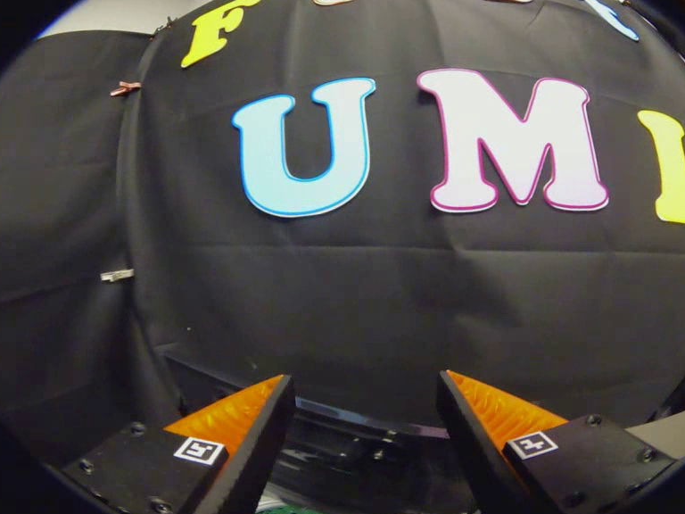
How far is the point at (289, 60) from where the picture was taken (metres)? 0.518 metres
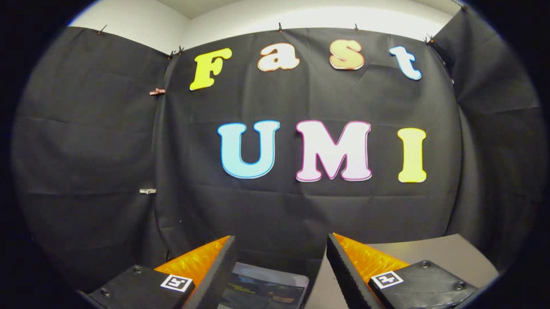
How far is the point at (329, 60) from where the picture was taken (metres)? 0.864 metres
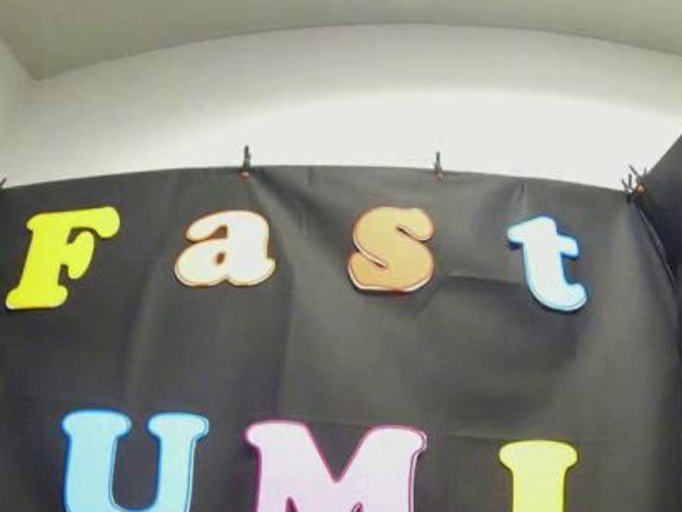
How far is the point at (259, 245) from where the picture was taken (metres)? 1.297 metres
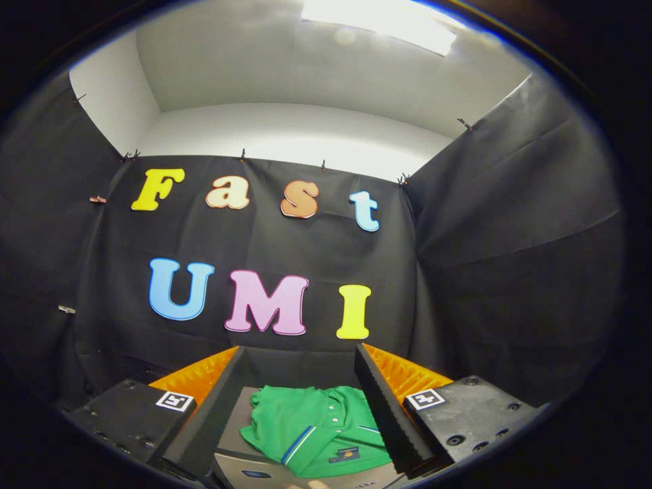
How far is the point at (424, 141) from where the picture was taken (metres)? 2.361 metres
